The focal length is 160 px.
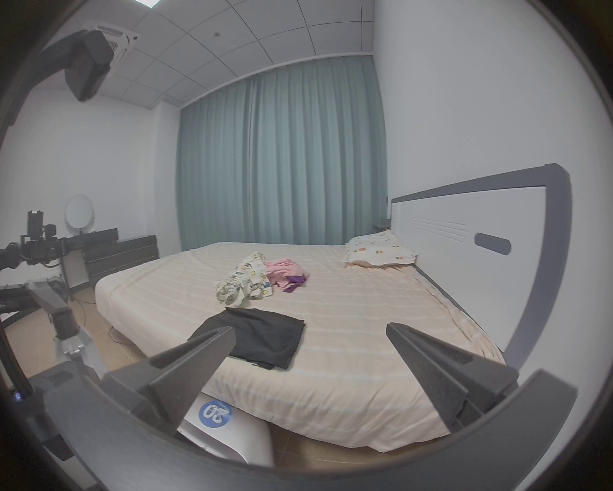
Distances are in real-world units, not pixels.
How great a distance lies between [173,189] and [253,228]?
70.62 inches

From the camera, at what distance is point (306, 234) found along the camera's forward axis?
2.02 m

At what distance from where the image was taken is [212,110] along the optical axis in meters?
1.95

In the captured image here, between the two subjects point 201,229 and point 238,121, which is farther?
point 201,229

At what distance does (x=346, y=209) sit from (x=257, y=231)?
1.18 metres

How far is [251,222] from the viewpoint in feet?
7.05

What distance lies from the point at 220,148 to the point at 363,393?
9.295 feet

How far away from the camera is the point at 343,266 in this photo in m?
1.01

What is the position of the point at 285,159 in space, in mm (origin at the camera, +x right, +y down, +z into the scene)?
(-248, -1054, 1882)

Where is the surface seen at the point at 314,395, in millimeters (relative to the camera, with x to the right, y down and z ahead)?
(18, 305, 269)

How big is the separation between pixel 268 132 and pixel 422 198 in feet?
6.42

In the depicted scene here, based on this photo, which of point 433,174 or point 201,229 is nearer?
point 433,174

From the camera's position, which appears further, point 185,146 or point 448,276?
point 185,146

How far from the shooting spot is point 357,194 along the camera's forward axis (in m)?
1.79

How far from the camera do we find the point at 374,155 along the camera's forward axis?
165.1cm

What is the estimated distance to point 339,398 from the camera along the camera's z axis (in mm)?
255

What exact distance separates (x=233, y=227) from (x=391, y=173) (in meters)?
2.09

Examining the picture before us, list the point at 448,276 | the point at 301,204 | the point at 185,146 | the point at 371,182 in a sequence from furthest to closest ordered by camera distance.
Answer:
the point at 185,146
the point at 301,204
the point at 371,182
the point at 448,276

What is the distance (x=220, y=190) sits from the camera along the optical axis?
2177mm

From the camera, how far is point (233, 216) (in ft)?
7.24

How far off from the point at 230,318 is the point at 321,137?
2.00m

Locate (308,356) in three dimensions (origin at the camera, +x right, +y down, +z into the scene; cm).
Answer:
(0.5, 27.0, 35.9)

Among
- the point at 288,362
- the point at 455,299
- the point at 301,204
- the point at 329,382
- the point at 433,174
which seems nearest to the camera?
the point at 329,382
